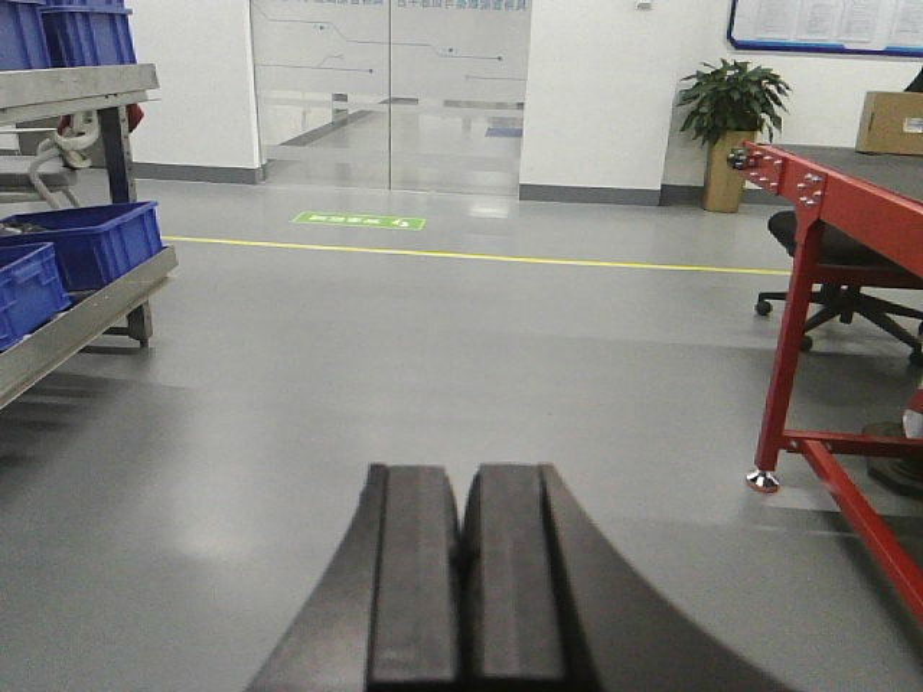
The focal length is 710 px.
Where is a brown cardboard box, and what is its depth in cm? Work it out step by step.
Pixel: (891, 114)
Endpoints: (889, 92), (889, 152)
Apparent size = 152 - 92 = 60 px
Physical size ≈ 15.9 cm
Depth = focal length · physical size / apparent size = 710 · 15.9 / 60 = 188.2 cm
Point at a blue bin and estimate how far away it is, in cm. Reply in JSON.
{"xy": [33, 296], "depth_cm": 166.8}
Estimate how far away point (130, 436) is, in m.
1.899
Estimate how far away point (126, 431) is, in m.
1.921
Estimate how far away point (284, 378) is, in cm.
224.8
